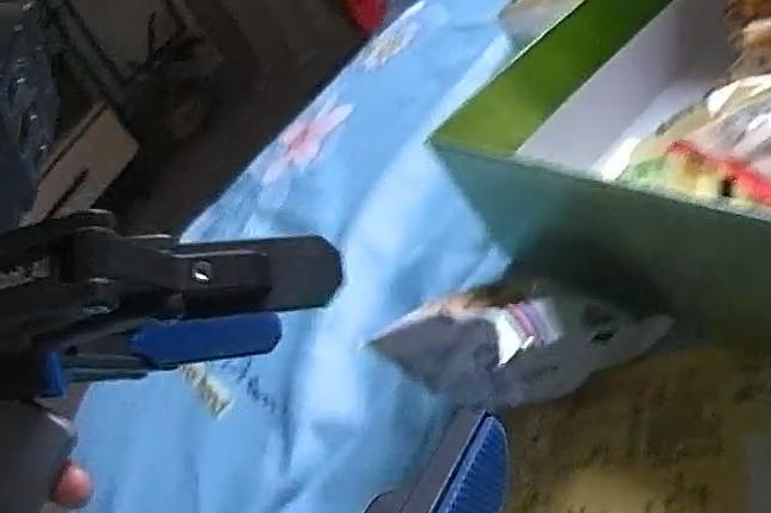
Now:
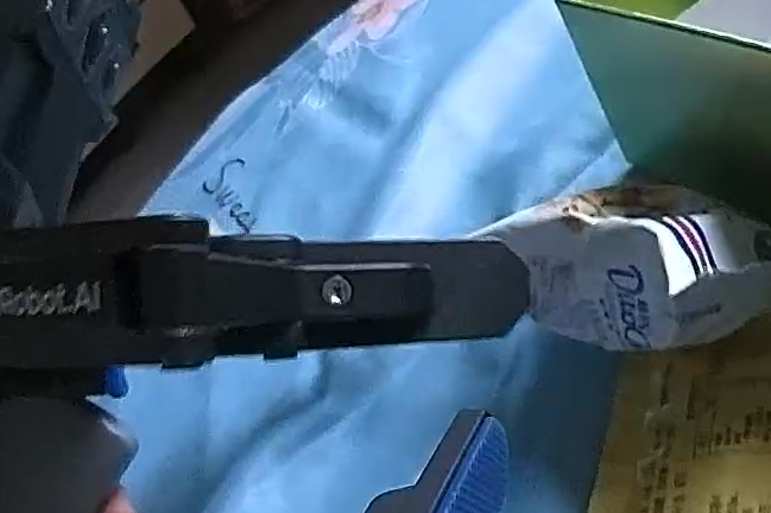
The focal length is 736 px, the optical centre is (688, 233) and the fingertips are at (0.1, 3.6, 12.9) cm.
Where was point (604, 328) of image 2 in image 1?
[481, 392]
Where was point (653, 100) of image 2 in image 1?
[512, 211]
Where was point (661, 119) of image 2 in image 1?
[523, 224]
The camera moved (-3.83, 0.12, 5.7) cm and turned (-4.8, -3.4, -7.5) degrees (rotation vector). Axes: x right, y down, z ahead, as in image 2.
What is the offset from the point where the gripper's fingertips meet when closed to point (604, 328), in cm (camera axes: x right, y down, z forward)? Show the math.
Same point in image 1: (481, 392)
Lens distortion: too large to triangulate
Estimated depth ~ 18.0 cm
Right of the camera = (x - centre x) * depth / focal length = (604 - 688) * 18.0 / 736 = -2.1 cm
Down from the camera = (y - centre y) * depth / focal length = (328 - 233) * 18.0 / 736 = 2.3 cm
From the fingertips = (right, down, depth) - fingertips = (-2.1, 2.3, 18.0) - (0.1, 3.6, 12.9) = (-2.2, -1.3, 5.1) cm
If I closed now, would that point be between the fingertips? no
